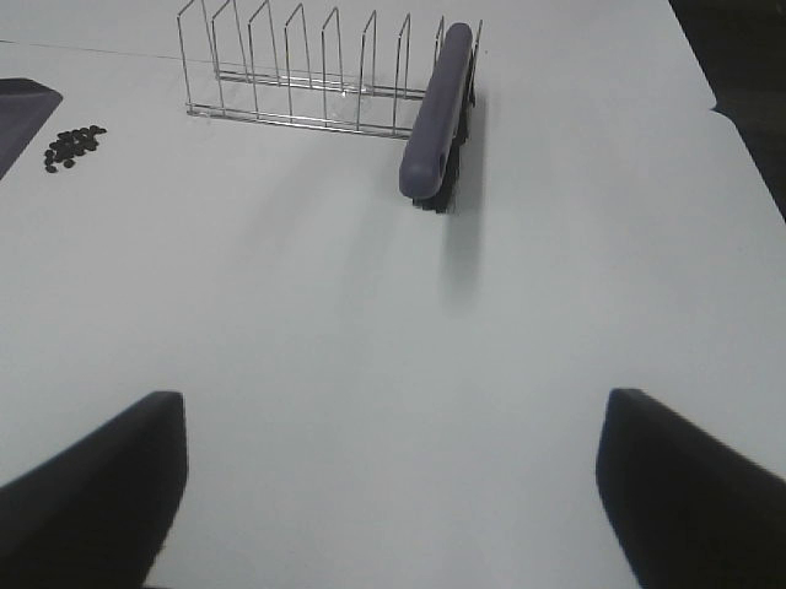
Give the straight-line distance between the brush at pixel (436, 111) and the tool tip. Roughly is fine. 37 cm
